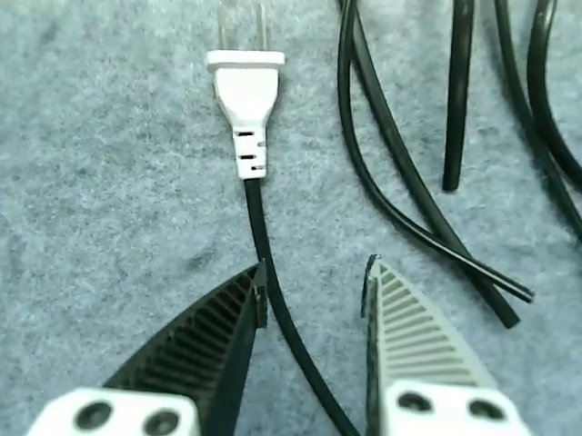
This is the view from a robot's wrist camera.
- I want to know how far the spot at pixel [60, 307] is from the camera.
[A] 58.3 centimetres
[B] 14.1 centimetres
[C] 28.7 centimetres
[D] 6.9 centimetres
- [B]
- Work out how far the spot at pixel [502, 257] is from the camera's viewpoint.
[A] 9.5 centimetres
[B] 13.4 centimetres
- [B]
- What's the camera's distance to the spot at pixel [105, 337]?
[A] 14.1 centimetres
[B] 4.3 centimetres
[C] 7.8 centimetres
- [A]
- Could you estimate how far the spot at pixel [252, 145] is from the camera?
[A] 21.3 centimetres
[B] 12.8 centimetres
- [B]
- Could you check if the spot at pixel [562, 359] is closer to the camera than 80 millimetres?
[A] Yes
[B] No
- [B]
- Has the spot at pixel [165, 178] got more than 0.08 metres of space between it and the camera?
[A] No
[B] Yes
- [B]
